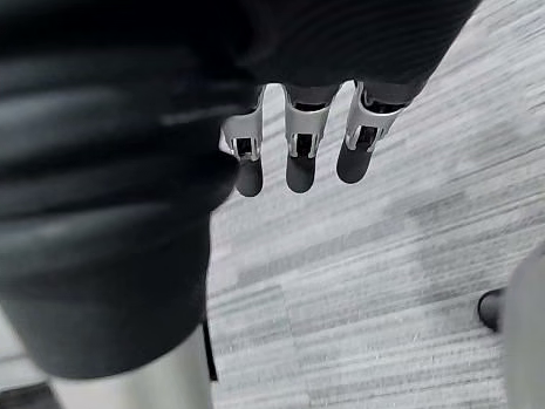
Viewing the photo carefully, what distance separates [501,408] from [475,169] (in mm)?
317

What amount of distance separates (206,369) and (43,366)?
3.1 centimetres

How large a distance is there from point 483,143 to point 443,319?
0.254 meters

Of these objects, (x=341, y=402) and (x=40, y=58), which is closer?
(x=40, y=58)

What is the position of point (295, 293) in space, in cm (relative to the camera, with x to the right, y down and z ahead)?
(4.1, 15.7, 61.4)

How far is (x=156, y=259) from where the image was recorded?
60 millimetres

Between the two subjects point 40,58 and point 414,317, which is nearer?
point 40,58

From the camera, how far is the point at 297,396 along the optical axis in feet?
1.933

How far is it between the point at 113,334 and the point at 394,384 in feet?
1.833

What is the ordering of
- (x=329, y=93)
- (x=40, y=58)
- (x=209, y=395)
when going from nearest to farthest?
(x=40, y=58) < (x=209, y=395) < (x=329, y=93)

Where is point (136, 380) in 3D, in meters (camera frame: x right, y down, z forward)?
(-0.024, 0.031, 0.062)

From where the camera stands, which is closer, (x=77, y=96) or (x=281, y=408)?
(x=77, y=96)

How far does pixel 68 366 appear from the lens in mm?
59

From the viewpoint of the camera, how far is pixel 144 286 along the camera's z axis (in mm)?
60

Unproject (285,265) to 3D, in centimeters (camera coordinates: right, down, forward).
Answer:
(2.3, 11.0, 63.1)

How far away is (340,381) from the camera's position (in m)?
0.556

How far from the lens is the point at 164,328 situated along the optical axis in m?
0.064

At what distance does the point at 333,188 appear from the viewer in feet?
1.980

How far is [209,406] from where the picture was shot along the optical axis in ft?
0.252

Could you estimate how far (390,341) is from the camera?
52.6 centimetres

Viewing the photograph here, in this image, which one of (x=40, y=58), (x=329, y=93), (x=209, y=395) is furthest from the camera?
(x=329, y=93)

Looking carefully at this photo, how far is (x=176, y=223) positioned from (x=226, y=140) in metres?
0.077

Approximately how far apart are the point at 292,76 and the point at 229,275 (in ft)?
2.110
